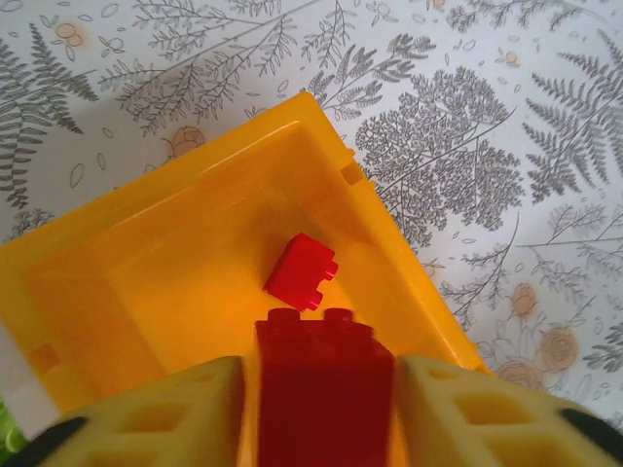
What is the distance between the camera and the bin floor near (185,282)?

0.191 m from the camera.

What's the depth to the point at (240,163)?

It's about 0.136 m away.

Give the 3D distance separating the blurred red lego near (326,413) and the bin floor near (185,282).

0.129 m or so.

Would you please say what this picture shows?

It shows a gripper holding a red toy brick over a yellow-orange bin that has another red brick in it.

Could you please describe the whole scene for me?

A gripper with yellowish fingers is holding a blurred red toy brick above a yellow-orange bin, and another red brick lies inside the bin. The bin rests on a white surface printed with grey ferns, leaves and flowers. Something bright green is partly visible at the lower left edge.

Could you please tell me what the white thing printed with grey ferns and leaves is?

It looks like a tablecloth or similar table covering with a botanical print.

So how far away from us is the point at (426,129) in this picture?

0.235 m, roughly.

